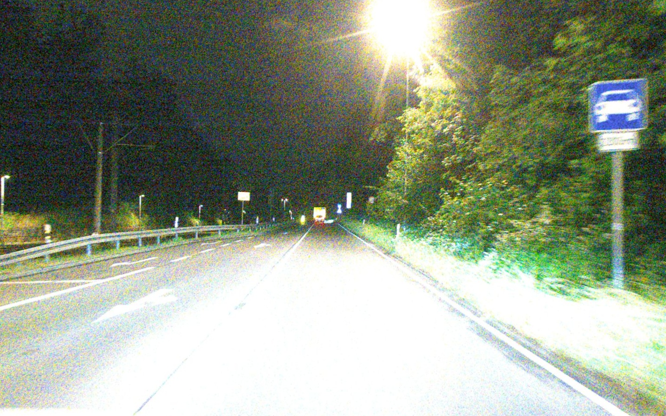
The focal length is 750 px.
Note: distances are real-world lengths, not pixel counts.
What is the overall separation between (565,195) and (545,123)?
1.47 meters

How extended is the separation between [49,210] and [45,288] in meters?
56.3

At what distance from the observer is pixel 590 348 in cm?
781

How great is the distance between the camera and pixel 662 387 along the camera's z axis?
20.7ft

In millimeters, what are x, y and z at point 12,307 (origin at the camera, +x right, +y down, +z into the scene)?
(-5170, 1530, 12144)

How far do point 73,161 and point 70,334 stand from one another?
222ft

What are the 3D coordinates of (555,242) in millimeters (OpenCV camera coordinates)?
(3864, 561, 13074)

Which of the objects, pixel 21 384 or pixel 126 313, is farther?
pixel 126 313

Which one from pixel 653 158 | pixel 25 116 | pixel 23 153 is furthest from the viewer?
pixel 25 116

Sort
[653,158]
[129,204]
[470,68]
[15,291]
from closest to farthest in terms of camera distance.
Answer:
[653,158] < [15,291] < [470,68] < [129,204]

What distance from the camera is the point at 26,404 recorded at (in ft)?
19.3

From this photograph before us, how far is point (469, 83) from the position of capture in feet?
82.0

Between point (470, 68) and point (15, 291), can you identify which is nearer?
point (15, 291)

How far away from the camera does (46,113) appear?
76712 mm

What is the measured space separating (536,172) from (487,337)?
24.4 ft

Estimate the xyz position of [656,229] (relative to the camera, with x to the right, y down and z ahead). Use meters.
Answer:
(4.88, 0.31, 11.40)

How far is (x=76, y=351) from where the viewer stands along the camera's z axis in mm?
8083

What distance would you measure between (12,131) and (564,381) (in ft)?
215

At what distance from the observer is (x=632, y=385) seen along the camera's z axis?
21.7 ft

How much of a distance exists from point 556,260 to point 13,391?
9330 mm

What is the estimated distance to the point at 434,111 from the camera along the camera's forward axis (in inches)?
1136

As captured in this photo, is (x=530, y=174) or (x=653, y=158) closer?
(x=653, y=158)

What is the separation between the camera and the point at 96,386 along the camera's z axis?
647 cm
